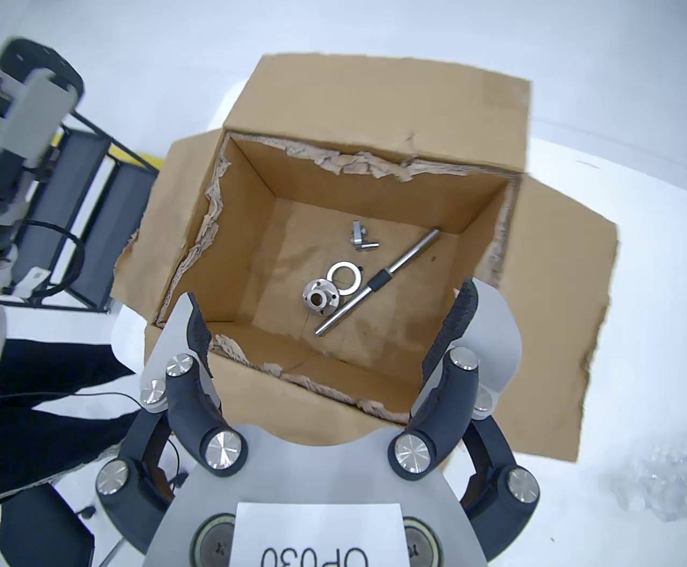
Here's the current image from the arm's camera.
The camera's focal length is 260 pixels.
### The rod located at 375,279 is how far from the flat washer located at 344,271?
Around 51 mm, point to point.

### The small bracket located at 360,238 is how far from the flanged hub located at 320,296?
Around 102 mm, point to point.

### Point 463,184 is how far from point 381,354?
Around 238 mm, point to point.

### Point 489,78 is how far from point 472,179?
Around 110 mm, point to point.

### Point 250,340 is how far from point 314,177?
Around 218 mm, point to point.

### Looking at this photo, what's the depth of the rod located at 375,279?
Depth: 360 mm.

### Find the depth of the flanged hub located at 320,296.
Close to 379 mm.

